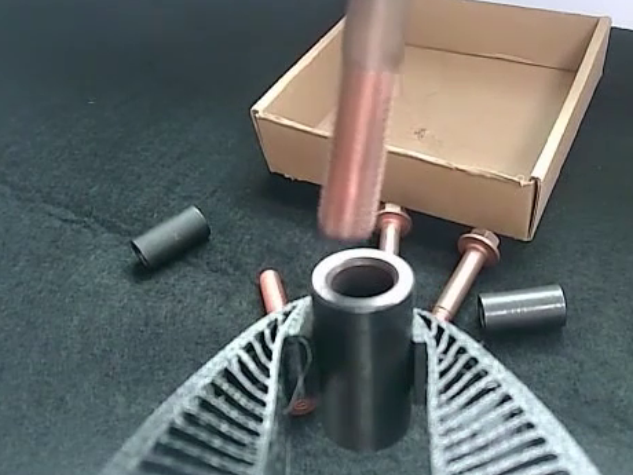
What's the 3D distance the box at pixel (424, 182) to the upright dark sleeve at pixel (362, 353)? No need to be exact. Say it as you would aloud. eight inches
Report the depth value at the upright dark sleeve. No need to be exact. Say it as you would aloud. five inches
